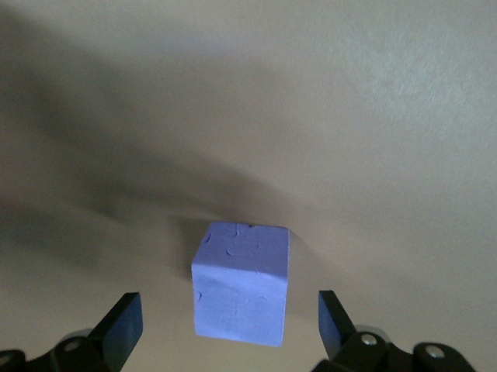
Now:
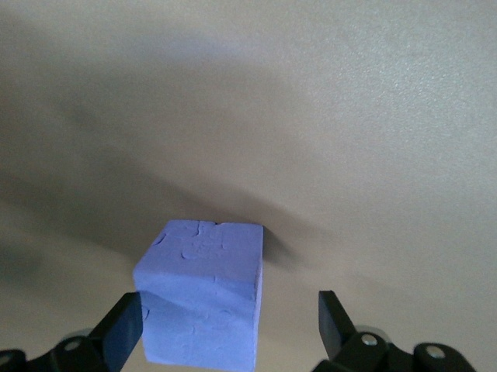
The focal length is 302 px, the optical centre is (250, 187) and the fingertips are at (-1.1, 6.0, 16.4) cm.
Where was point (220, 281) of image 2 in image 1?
[260, 274]
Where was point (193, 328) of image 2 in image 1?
[235, 309]
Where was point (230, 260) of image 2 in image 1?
[265, 257]
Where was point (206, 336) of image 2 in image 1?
[245, 316]
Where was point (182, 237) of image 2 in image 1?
[225, 237]
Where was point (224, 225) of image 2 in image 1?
[257, 228]
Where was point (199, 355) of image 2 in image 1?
[239, 331]
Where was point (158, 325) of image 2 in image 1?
[208, 307]
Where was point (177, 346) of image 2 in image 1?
[221, 323]
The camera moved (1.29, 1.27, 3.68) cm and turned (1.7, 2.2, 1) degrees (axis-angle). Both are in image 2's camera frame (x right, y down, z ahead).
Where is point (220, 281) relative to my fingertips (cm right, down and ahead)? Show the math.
Match in image 1: (260, 274)
Lens distortion: small
Corrected for the turn = (260, 274) rotated by (-1.7, -2.2, -1) degrees = (250, 284)
Shift in x = 250 − 220 = 30 px
Pixels from centre = 250 − 250 = 0 px
Depth = (focal length × move right − pixels from centre × move ahead) ÷ shift = (302 × 1.29 − 0 × 3.68) ÷ 30 = (389.58 − 0) ÷ 30 = 389.58 ÷ 30 = 13.0 cm
Right of the camera = (x − centre x) × depth ÷ focal length = (220 − 250) × 13.0 ÷ 302 = -1.3 cm
Down from the camera = (y − centre y) × depth ÷ focal length = (281 − 187) × 13.0 ÷ 302 = 4.0 cm
Offset = (right, down, depth) − fingertips = (-1.3, 4.0, 13.0) − (-1.1, 6.0, 16.4) = (-0.2, -2.0, -3.4) cm
Between the fingers? no
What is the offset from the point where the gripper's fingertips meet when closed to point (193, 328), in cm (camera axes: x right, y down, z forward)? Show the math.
Match in image 1: (235, 309)
Lens distortion: small
Corrected for the turn = (235, 309) rotated by (-1.7, -2.2, -1) degrees = (225, 320)
Shift in x = 225 − 193 = 32 px
Pixels from centre = 225 − 250 = -25 px
Depth = (focal length × move right − pixels from centre × move ahead) ÷ shift = (302 × 1.29 − (-25) × 3.68) ÷ 32 = (389.58 − (-92)) ÷ 32 = 481.58 ÷ 32 = 15.0 cm
Right of the camera = (x − centre x) × depth ÷ focal length = (193 − 250) × 15.0 ÷ 302 = -2.8 cm
Down from the camera = (y − centre y) × depth ÷ focal length = (328 − 187) × 15.0 ÷ 302 = 7.0 cm
Offset = (right, down, depth) − fingertips = (-2.8, 7.0, 15.0) − (-1.1, 6.0, 16.4) = (-1.7, 1.0, -1.4) cm
Between the fingers? yes
